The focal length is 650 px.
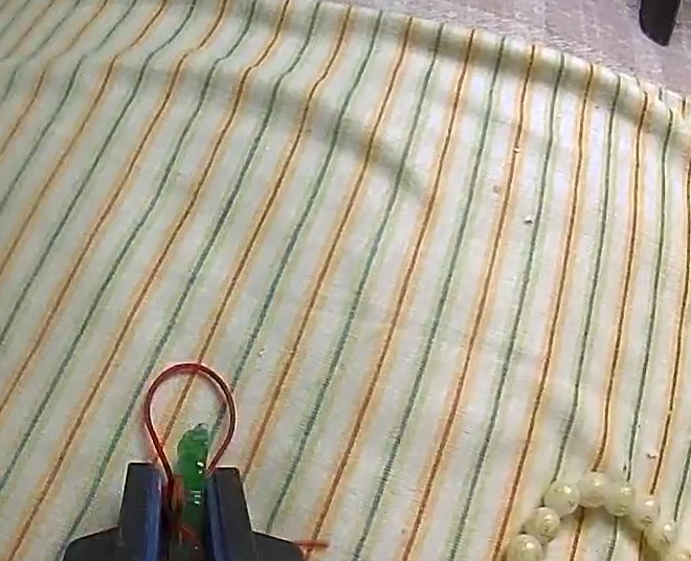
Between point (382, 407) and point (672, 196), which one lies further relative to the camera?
point (672, 196)

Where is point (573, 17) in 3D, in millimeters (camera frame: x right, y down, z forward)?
(87, -93, 210)

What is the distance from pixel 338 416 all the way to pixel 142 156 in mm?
83

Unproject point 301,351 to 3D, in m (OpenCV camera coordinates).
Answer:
(-0.010, 0.015, 0.139)

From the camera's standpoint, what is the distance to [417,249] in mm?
153

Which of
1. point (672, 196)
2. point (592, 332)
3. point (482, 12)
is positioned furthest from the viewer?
point (482, 12)

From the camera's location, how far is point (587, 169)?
0.170m

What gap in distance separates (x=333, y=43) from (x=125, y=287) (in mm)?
96

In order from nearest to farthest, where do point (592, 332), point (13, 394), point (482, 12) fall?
point (13, 394), point (592, 332), point (482, 12)

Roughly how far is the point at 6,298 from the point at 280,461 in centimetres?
7.5

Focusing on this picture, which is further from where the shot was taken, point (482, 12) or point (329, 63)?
point (482, 12)

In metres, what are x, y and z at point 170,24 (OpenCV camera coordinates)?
(-0.050, -0.079, 0.182)

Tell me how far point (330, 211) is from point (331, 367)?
3.9cm

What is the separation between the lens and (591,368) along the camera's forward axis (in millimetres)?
145

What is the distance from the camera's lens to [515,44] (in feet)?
0.606

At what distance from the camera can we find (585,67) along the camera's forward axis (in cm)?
18.2

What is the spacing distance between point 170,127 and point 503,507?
124mm

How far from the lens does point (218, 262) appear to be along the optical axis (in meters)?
0.147

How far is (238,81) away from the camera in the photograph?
17.2 cm

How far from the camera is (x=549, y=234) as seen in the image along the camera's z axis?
0.522 ft

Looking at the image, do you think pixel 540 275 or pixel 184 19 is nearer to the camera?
pixel 540 275

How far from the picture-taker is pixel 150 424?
0.419 ft

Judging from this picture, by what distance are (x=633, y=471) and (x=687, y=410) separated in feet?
0.077
